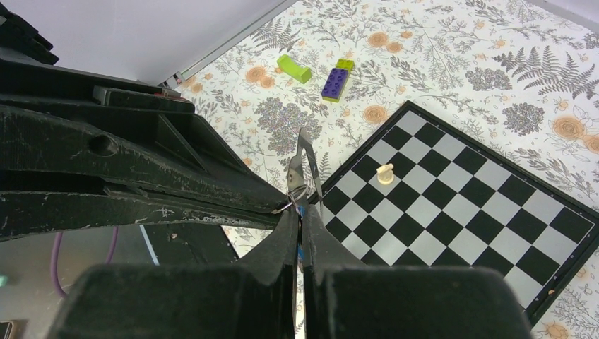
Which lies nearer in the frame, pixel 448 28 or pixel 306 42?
pixel 448 28

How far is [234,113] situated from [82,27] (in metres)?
0.35

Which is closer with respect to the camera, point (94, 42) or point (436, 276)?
point (436, 276)

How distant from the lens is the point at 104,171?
0.387ft

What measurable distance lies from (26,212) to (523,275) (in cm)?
47.2

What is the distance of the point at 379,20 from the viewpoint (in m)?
0.64

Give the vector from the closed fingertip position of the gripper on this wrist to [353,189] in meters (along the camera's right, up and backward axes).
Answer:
(0.080, -0.007, -0.325)

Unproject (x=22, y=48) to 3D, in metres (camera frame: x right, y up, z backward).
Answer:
(-0.193, 0.086, -0.209)

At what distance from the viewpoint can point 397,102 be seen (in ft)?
1.79

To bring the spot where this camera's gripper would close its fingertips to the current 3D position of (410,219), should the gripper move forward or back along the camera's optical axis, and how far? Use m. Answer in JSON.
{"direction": "forward", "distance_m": 0.286}

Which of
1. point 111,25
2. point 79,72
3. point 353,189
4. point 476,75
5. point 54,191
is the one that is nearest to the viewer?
point 54,191

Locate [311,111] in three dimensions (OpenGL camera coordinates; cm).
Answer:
(1.7, 11.8, -58.2)

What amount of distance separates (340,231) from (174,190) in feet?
1.15

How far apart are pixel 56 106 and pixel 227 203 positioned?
0.245 feet

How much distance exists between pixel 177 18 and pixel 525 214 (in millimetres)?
780

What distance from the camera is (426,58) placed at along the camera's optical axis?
1.865 ft

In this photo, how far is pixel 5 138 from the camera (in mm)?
99

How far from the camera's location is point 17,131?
0.10 meters

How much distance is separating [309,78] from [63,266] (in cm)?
59.6

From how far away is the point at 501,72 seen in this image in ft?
1.71

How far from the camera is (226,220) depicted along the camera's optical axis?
0.458ft

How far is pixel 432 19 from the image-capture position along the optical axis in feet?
1.99

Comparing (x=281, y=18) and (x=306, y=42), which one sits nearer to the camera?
(x=306, y=42)

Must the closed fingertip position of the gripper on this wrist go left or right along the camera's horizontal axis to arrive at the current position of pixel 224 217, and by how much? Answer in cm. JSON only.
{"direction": "left", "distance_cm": 3.4}

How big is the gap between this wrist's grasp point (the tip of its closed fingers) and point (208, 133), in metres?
0.07

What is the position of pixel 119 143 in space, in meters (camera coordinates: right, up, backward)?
(-0.071, 0.011, -0.118)

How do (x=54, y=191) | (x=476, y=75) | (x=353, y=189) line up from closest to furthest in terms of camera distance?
(x=54, y=191), (x=353, y=189), (x=476, y=75)
